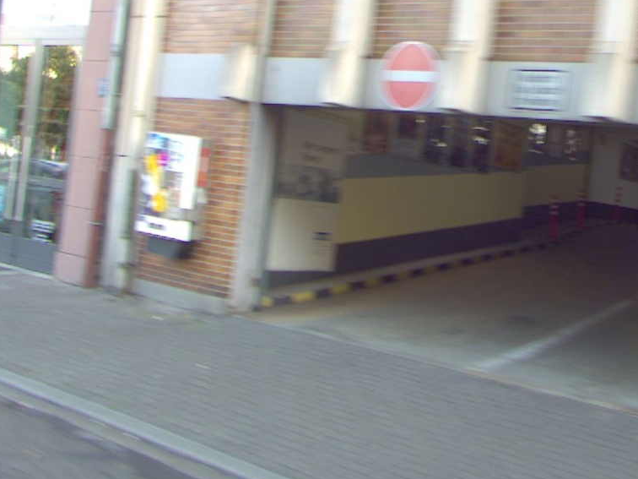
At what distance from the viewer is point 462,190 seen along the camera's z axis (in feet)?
41.6

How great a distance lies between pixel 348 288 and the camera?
33.4 feet

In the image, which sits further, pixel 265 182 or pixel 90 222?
pixel 90 222

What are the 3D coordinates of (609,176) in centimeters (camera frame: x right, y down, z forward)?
(702, -148, 1938)

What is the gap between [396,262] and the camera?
11.6m

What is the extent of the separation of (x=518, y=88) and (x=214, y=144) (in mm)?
3466

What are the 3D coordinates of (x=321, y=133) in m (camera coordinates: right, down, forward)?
(0.04, -1.23, 10.09)

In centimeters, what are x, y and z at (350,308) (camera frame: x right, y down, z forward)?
(37, 74, 942)

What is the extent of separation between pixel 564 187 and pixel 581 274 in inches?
240

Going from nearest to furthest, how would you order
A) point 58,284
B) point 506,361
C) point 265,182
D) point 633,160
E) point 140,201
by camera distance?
point 506,361
point 265,182
point 140,201
point 58,284
point 633,160

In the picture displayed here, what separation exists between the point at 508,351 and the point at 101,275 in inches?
187

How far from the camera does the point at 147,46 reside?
944cm

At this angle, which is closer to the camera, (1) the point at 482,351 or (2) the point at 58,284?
(1) the point at 482,351

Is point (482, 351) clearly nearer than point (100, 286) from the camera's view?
Yes

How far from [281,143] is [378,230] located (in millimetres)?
2675

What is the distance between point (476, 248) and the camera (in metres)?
13.1

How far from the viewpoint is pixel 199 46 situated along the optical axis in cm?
908

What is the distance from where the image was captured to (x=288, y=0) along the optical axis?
336 inches

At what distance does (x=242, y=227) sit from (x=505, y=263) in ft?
17.9

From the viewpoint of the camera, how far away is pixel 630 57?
5947 mm

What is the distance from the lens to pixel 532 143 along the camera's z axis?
14.2 metres

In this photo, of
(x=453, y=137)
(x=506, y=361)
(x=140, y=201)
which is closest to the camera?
(x=506, y=361)

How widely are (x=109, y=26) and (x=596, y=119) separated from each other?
6180 mm
